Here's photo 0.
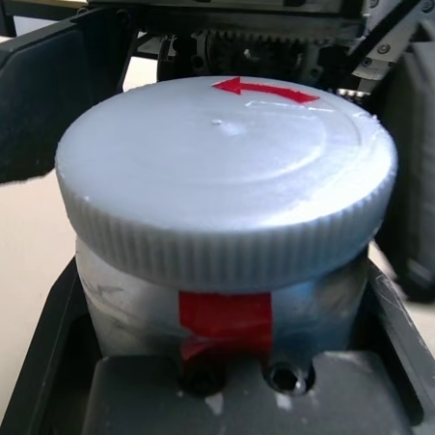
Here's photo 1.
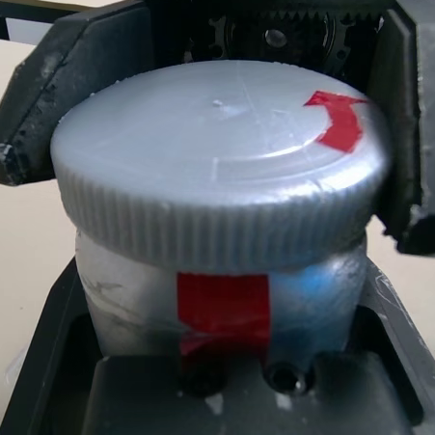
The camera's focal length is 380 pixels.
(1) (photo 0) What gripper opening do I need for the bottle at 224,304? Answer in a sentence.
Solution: My estimate is 2 inches.
